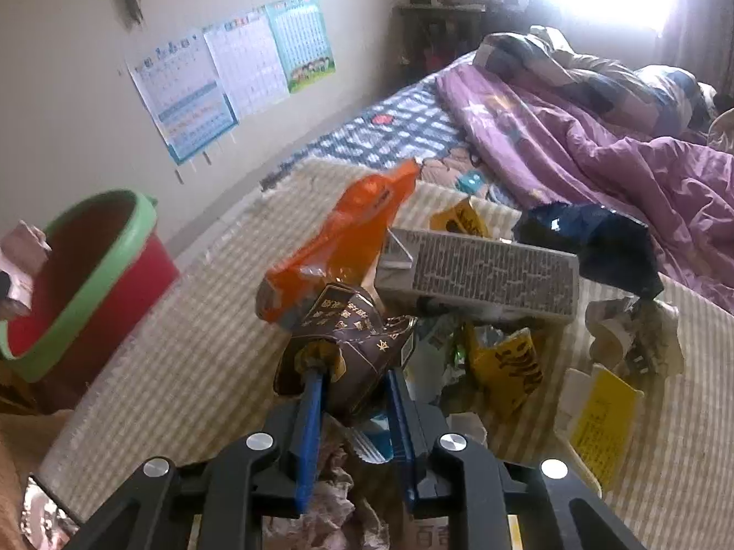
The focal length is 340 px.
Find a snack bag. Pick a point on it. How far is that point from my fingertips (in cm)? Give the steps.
Where the fingertips would meet: at (356, 389), depth ≈ 12.9 cm
Snack bag: at (347, 242), depth ≈ 18.4 cm
Ahead = object depth − fingertip depth = 18.4 − 12.9 = 5.5 cm
Right of the fingertips ≈ -0.4 cm
Down from the fingertips ≈ -6.6 cm
Straight-line distance = √(ahead² + right² + down²) = √(5.5² + (-0.4)² + (-6.6)²) = 8.6 cm
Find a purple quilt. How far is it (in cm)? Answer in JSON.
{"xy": [555, 135], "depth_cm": 80.9}
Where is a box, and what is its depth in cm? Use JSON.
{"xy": [427, 271], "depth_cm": 17.2}
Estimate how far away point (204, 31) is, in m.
1.093
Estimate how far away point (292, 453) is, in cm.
7.3
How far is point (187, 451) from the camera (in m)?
0.187
